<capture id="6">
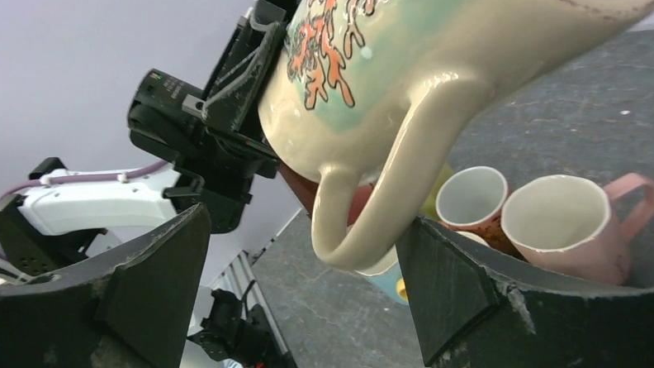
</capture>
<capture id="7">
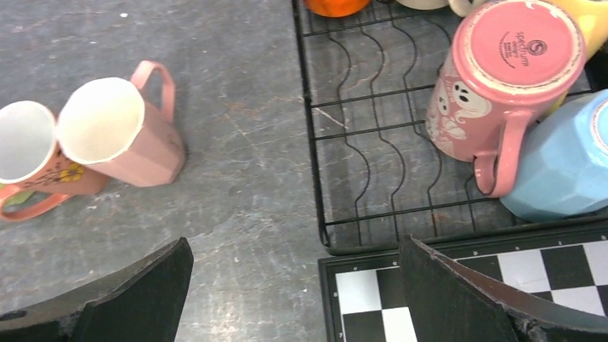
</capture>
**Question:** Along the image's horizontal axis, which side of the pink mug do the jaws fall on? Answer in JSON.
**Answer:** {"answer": "left"}

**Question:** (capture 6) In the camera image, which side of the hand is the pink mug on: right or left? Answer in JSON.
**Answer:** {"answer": "right"}

